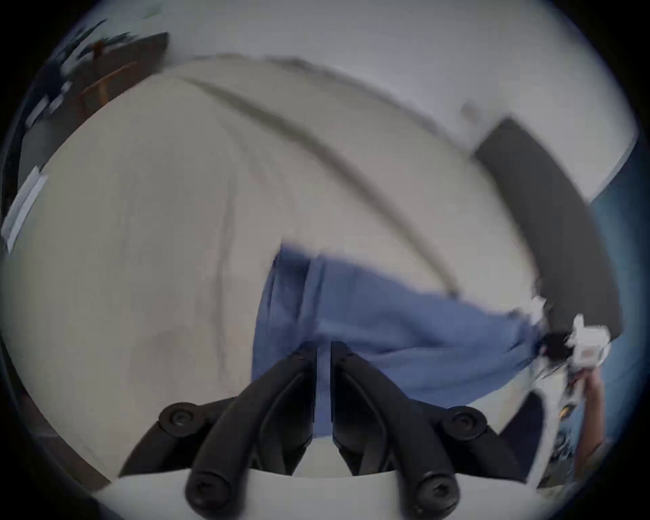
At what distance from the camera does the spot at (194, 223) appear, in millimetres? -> I'd estimate 164 mm.
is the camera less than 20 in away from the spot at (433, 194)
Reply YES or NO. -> YES
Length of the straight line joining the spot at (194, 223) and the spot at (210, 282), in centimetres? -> About 6.6 cm.
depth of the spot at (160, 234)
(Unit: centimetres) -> I'd estimate 14.6 cm.
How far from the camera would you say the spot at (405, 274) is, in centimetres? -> Approximately 23.7 cm.
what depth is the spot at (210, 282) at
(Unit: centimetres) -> Close to 15.1 cm.
